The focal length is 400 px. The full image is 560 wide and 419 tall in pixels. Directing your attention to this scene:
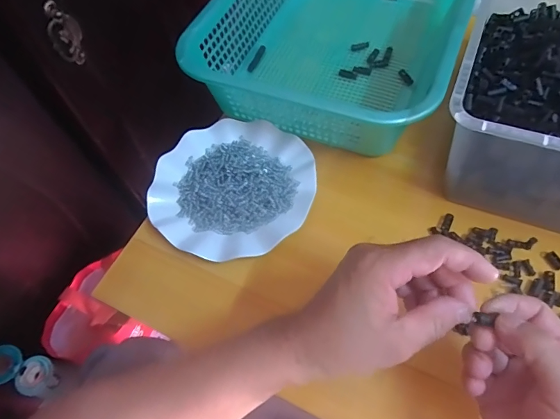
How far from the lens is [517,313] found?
28.0 centimetres

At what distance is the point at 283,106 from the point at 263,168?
7.3 cm

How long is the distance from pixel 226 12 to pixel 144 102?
1.124ft

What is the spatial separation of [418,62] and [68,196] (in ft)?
2.157

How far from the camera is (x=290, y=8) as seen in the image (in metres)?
0.624

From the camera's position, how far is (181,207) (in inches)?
17.40

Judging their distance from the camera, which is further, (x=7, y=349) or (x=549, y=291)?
(x=7, y=349)

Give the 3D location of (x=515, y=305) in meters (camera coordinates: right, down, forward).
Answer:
(0.168, 0.068, 0.281)

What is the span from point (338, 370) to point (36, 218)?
0.672m

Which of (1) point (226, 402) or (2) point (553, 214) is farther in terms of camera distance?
(2) point (553, 214)

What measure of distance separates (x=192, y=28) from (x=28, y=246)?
1.719 ft

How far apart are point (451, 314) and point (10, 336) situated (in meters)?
0.828

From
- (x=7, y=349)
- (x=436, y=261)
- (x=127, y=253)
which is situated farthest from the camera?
(x=7, y=349)

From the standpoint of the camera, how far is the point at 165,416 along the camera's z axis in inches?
10.48

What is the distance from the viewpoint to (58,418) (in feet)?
0.908

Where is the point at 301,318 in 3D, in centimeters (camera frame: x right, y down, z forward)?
(1.5, 7.7, 27.7)

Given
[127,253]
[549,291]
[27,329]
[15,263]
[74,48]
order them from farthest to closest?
[27,329]
[15,263]
[74,48]
[127,253]
[549,291]

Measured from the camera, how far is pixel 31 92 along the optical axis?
60.2 centimetres

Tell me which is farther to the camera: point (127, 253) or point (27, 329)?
point (27, 329)

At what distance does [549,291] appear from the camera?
37.4 cm

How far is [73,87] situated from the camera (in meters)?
0.618

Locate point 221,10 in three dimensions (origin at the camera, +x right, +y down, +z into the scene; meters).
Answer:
(-0.074, -0.253, 0.502)

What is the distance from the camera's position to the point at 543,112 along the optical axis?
38.9 centimetres
